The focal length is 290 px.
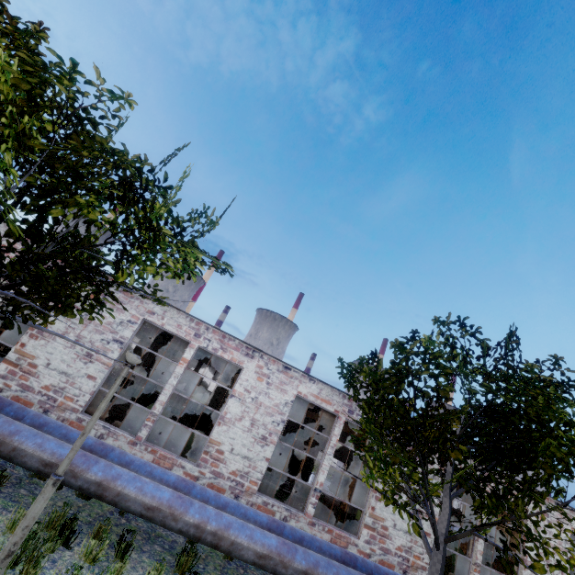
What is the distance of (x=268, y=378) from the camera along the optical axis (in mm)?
10048

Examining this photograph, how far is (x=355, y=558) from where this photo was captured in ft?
23.8

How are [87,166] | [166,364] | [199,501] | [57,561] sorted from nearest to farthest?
[87,166] < [57,561] < [199,501] < [166,364]

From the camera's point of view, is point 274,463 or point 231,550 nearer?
point 231,550

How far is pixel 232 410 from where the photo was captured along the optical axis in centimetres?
949

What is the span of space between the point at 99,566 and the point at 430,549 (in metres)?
6.02

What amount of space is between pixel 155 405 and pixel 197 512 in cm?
398

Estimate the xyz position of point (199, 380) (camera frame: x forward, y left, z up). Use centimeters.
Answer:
(2991, 896, -955)

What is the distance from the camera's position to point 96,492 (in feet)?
17.9

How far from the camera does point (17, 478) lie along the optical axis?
6369 mm

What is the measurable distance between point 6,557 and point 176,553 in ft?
10.1

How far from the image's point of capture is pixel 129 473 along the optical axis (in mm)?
5808

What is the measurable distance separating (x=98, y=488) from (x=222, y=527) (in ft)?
8.11

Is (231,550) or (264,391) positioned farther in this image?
(264,391)

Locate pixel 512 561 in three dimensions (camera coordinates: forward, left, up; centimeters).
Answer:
(2118, -1610, -1972)

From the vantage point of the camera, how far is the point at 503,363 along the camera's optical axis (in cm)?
547

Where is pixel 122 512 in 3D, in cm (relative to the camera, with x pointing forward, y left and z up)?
(683, 384, -524)

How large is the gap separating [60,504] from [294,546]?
501cm

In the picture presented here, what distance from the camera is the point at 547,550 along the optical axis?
404cm

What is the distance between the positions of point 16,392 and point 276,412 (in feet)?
24.6

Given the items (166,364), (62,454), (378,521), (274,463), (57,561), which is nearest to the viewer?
(57,561)

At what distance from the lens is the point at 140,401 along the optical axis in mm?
19190
